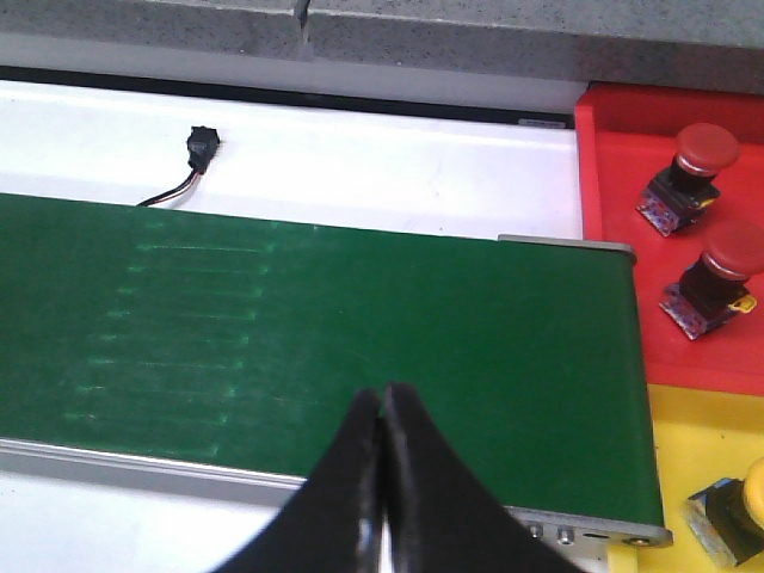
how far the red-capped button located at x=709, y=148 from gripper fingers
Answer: 338 millimeters
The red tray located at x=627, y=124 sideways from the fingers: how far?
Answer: right: 191 millimeters
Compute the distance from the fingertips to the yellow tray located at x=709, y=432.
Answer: 303 millimeters
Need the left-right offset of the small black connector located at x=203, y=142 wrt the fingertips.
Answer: left: 145 millimeters
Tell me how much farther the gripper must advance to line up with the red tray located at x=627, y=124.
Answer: 384 millimeters
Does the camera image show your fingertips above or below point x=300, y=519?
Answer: above
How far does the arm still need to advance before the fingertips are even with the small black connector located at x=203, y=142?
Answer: 378 millimeters
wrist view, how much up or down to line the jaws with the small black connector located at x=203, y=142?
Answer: up: 3 millimeters
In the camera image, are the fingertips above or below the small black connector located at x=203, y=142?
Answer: below
